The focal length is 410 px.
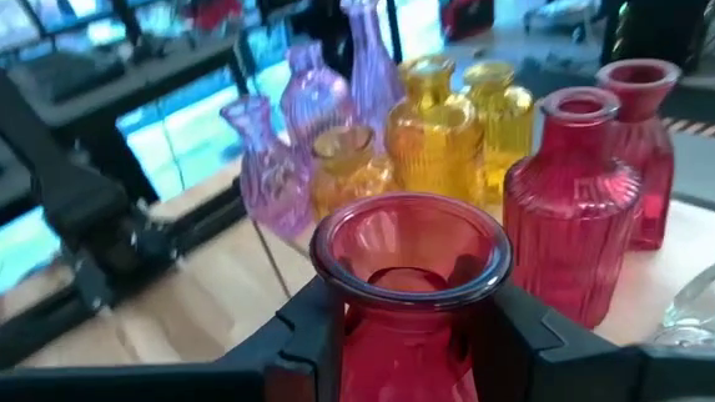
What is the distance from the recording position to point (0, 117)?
41.7cm

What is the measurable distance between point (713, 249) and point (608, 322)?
0.092 metres

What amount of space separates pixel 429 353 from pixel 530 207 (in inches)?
4.80

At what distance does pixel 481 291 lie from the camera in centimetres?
7.9

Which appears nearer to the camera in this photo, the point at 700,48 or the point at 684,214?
the point at 684,214

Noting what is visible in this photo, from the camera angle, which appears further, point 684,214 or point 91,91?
point 91,91

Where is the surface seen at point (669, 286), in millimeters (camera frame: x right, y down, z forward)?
(184, 50, 234)

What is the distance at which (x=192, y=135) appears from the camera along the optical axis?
292.9cm

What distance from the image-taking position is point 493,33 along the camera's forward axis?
3500 millimetres

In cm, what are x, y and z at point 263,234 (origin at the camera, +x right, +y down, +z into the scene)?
(-13.6, 4.9, 59.4)

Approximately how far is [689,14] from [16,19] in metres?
3.729

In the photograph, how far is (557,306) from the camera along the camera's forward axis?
0.210 m

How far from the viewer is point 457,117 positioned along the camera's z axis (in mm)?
244

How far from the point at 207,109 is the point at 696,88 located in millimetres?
3237

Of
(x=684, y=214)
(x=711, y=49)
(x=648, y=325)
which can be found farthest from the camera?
(x=711, y=49)

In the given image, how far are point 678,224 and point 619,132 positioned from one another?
3.96 inches

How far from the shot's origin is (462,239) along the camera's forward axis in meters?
0.101

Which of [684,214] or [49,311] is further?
[49,311]

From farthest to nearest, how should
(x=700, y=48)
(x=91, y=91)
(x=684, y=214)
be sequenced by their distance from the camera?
(x=700, y=48)
(x=91, y=91)
(x=684, y=214)

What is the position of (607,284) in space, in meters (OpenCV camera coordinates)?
(0.127, 0.042, 0.203)

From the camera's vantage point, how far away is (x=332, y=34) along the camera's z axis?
7.988 feet

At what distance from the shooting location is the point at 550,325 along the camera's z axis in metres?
0.070

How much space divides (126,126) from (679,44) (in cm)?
270.6
